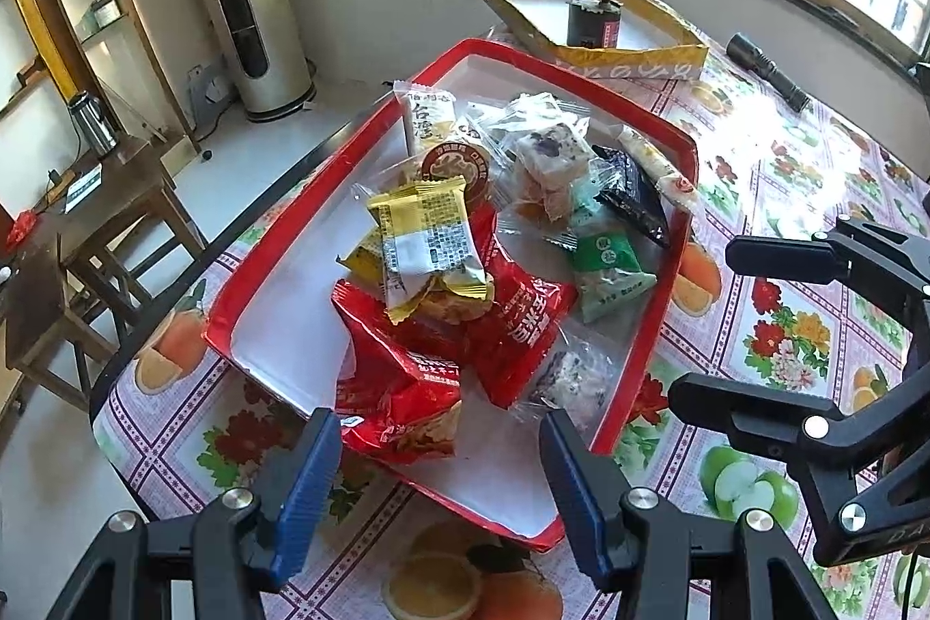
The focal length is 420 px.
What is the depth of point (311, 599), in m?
0.168
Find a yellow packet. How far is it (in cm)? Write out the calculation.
Position in the image: (427, 244)
Opposite edges: (383, 257), (471, 237)
Size in pixels = sqrt((471 - 383)**2 + (257 - 237)**2) = 90 px
Physical size ~ 4.0 cm
Depth = focal length * physical size / size in pixels = 420 * 4.0 / 90 = 18.7 cm
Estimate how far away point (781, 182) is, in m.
0.313
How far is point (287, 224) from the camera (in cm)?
22.2
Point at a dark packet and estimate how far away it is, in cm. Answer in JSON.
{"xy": [632, 197], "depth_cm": 21.7}
